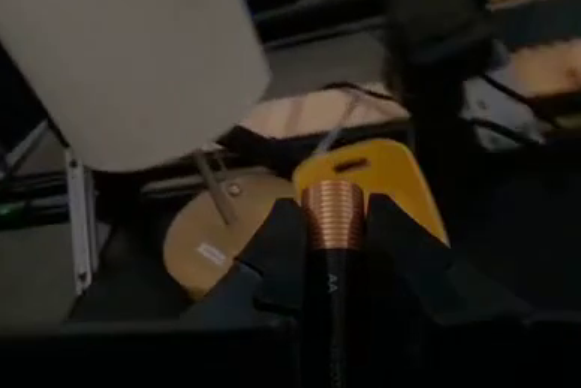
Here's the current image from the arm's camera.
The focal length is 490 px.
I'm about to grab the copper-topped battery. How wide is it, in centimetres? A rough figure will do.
About 1cm, judging by the image.
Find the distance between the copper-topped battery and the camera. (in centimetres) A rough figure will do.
10cm from the camera.
